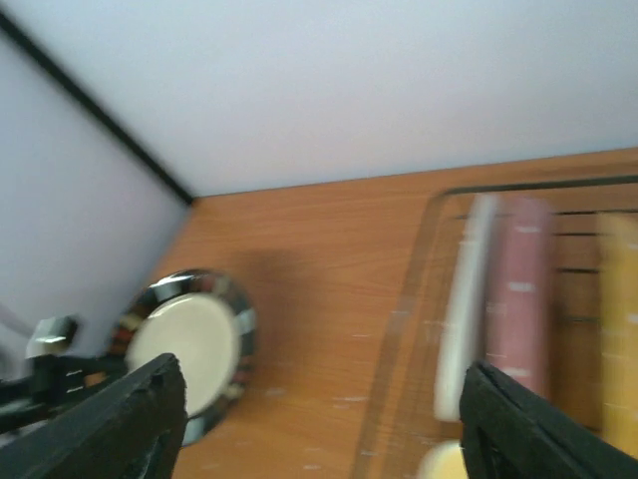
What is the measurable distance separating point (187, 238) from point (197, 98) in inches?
11.93

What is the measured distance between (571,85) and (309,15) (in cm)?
32.7

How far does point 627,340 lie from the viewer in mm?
203

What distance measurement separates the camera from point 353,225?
62.7cm

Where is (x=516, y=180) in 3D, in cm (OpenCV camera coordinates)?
(27.0, -7.8, 52.9)

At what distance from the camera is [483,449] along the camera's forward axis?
83mm

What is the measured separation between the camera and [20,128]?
70.4 cm

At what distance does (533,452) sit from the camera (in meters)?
0.064

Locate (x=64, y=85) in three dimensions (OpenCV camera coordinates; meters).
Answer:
(-0.492, -0.294, 0.745)

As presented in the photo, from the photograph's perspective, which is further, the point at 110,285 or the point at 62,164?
the point at 110,285

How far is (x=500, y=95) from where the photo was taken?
19.34 inches

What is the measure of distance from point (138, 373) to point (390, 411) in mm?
396

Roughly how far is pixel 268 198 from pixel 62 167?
1.346 ft

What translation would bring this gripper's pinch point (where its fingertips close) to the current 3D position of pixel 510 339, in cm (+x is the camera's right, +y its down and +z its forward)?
(11.9, 3.1, 14.6)

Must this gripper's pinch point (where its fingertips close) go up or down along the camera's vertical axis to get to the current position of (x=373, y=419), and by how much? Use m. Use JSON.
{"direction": "down", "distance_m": 0.167}

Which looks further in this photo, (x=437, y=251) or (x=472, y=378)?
(x=437, y=251)

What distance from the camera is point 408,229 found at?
0.568 meters

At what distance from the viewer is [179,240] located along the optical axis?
33.54 inches

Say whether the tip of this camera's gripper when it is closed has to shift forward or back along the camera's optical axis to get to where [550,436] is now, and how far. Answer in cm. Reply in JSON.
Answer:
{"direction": "back", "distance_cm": 3.7}

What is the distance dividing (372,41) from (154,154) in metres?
0.596

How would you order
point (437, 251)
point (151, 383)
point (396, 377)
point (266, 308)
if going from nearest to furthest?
point (151, 383), point (396, 377), point (437, 251), point (266, 308)

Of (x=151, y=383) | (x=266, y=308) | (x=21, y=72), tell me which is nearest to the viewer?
(x=151, y=383)

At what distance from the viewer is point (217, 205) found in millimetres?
871

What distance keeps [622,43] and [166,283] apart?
0.602m

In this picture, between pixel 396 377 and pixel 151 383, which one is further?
pixel 396 377

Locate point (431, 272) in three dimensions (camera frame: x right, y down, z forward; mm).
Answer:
(146, 46, 505)

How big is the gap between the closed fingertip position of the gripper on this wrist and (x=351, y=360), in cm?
40.7
